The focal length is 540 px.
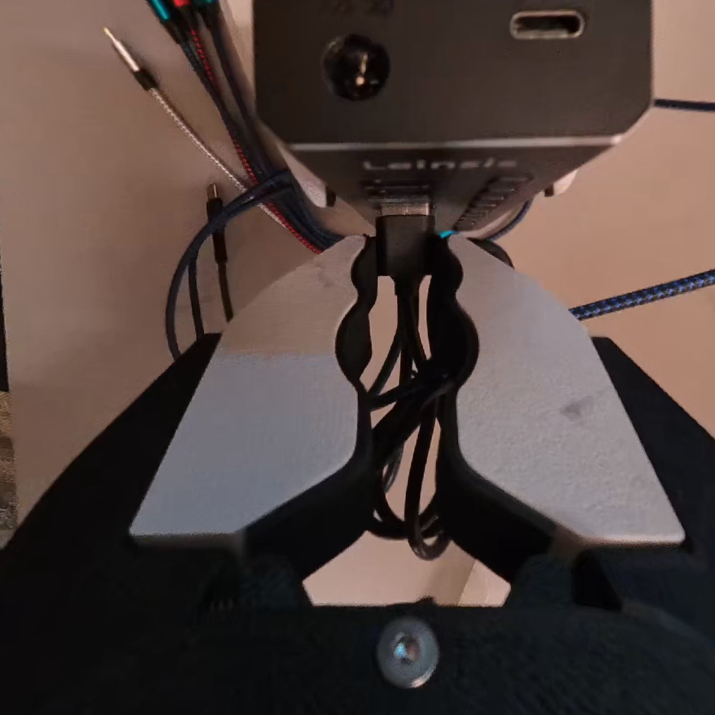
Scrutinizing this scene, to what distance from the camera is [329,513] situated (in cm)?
7.4

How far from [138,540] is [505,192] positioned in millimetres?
80

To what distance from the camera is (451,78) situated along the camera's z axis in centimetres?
6.2

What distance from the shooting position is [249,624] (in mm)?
58

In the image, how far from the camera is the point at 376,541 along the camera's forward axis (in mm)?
389

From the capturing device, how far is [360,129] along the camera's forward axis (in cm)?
6.5

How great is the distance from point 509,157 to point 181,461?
0.061m

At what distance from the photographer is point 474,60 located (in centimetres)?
6.1

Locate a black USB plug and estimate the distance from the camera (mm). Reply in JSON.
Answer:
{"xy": [401, 225], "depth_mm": 125}

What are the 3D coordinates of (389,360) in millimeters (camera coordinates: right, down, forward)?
(17, -1, 262)

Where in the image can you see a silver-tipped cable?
[142,74]

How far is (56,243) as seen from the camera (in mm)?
282

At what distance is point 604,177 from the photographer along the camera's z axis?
0.258m

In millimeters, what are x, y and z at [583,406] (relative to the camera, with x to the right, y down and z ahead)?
(35, 7, 80)
